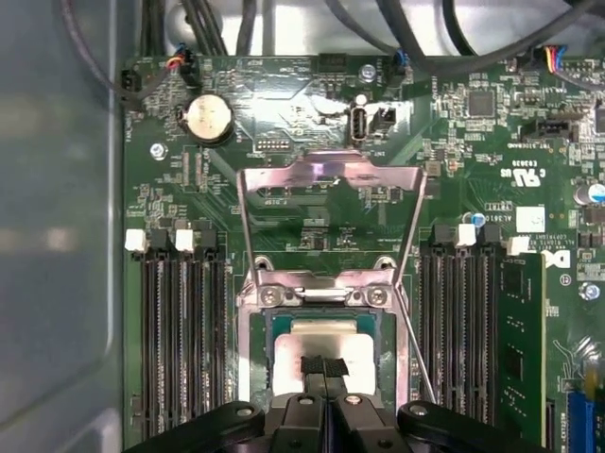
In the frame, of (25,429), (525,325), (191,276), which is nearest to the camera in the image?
(25,429)

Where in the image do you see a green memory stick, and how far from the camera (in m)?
(520, 350), 0.148 m

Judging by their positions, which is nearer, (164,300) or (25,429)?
(25,429)

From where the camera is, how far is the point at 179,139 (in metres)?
0.170

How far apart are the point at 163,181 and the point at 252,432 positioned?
0.380 ft

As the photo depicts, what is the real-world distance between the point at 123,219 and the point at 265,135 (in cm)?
7.6

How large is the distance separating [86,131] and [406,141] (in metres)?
0.135

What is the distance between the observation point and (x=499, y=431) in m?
0.091

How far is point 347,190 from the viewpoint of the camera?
6.70 inches

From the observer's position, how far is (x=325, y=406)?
11.7 cm

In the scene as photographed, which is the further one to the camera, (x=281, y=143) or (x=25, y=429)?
(x=281, y=143)

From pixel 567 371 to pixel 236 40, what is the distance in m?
0.223

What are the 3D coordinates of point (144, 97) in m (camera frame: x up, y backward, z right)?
(0.055, -0.154, -0.066)

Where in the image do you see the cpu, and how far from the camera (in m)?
(295, 352), 0.161 m

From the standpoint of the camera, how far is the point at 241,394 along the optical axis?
169 mm

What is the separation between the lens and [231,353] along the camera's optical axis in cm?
16.8

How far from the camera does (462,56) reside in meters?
0.171

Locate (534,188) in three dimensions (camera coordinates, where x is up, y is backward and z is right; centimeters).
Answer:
(2.0, -17.0, 10.7)

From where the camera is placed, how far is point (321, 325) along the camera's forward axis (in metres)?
0.163
